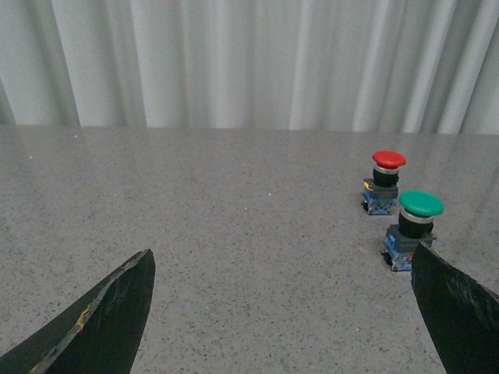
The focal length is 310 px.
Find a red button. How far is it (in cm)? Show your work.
Pixel: (391, 160)
Endpoints: (374, 160), (405, 160)
Span in pixels = 405 - 374 = 31 px
True span ≈ 3.6 cm
Distance = focal length * true span / span in pixels = 310 * 3.6 / 31 = 36.0 cm
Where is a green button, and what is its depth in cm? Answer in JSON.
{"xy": [422, 204], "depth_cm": 28.1}
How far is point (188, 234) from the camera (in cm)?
36.1
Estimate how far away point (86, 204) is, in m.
0.416
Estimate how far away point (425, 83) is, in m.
0.639
